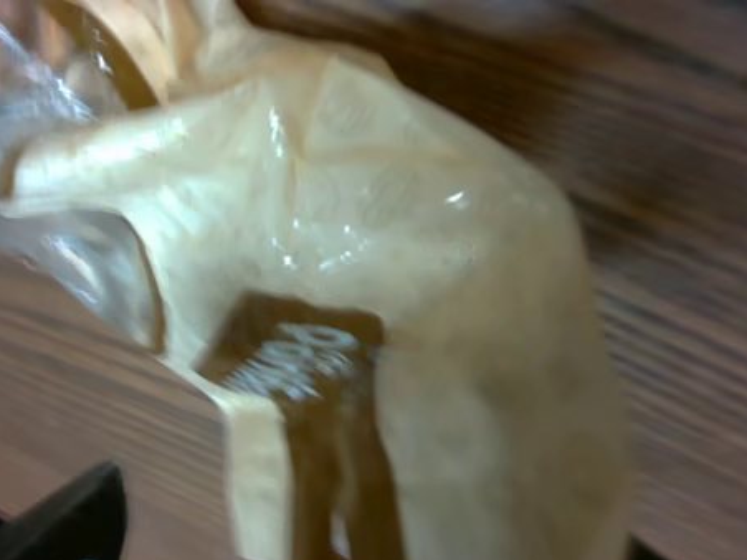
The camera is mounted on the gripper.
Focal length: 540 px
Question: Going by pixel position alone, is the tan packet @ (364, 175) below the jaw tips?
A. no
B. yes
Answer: A.

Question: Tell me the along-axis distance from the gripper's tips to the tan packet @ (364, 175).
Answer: 1.5 cm.

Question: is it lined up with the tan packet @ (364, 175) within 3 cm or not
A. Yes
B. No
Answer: B.

